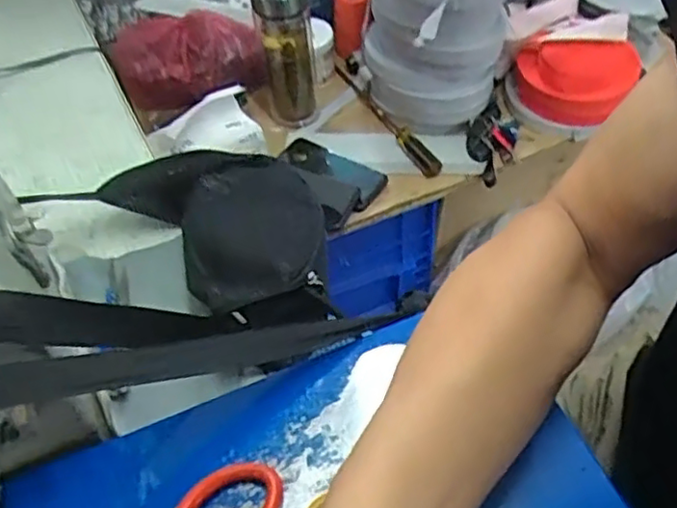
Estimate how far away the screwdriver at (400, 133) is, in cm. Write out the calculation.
Opposite edges: (337, 64), (437, 175)
Real span parallel to the image plane ≈ 23.9 cm
Span in the image = sqrt((437 - 337)^2 + (175 - 64)^2) = 149 px
Focal length ≈ 650 px
Distance from the camera = focal length * real span / span in the image = 650 * 23.9 / 149 = 104.3 cm
